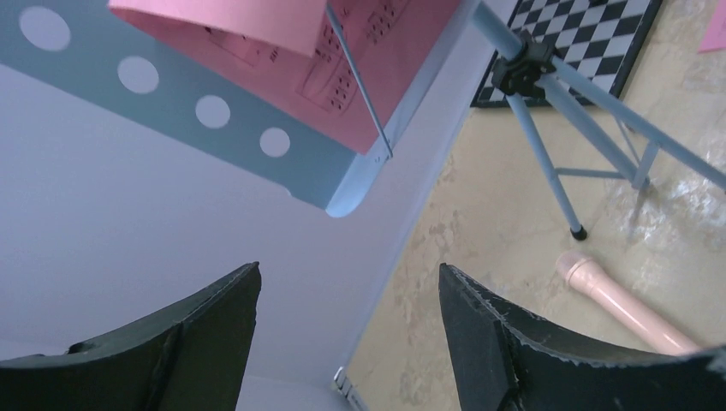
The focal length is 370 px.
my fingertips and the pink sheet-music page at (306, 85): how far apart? about 140 mm
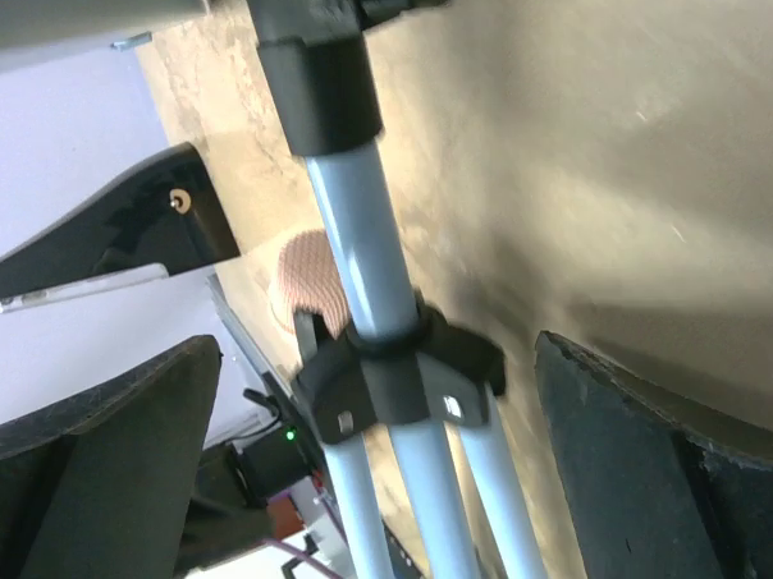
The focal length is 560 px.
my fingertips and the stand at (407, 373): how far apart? about 13 mm
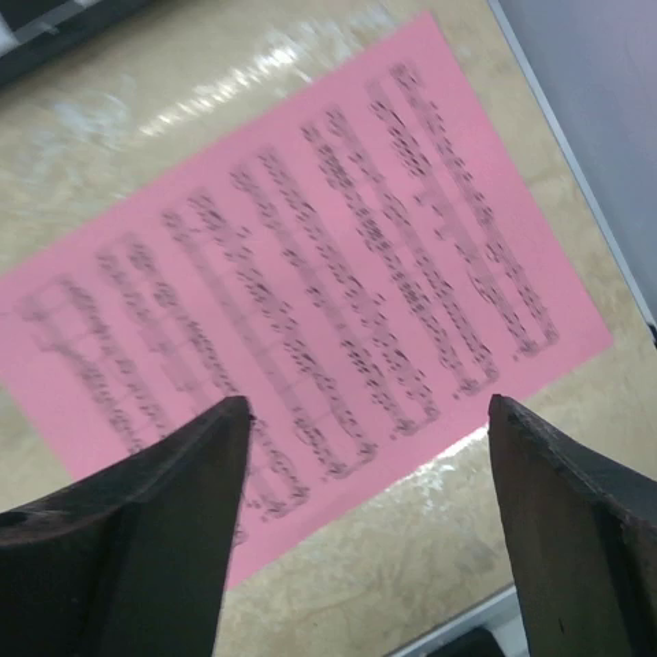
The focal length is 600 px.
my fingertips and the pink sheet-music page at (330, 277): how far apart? about 189 mm
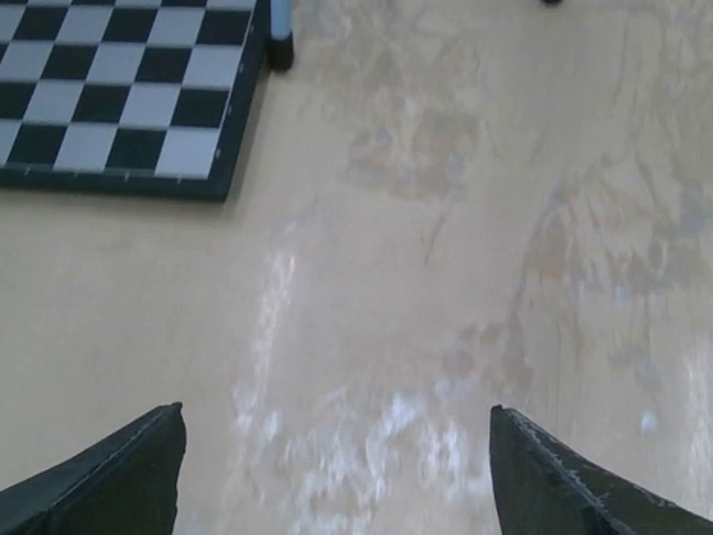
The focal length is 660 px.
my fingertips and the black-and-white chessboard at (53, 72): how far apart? about 426 mm
